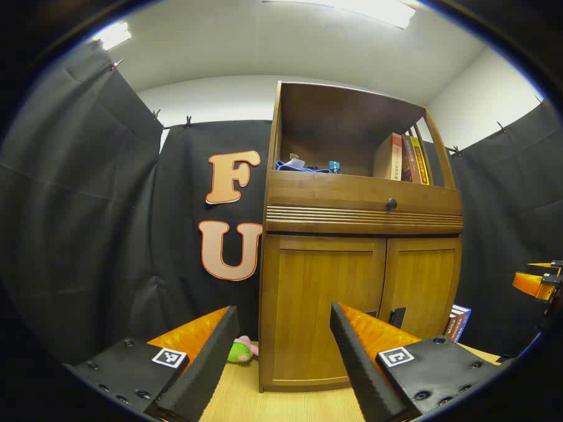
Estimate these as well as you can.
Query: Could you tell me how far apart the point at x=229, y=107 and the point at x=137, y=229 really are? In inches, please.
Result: 63.5 in.
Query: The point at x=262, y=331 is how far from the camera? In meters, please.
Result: 0.371 m.
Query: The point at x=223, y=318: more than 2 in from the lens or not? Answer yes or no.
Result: Yes.
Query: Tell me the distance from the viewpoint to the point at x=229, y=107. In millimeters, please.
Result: 1709 mm.
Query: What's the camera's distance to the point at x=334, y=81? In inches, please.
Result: 77.9 in.
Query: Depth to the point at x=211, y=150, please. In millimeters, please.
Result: 1026 mm.
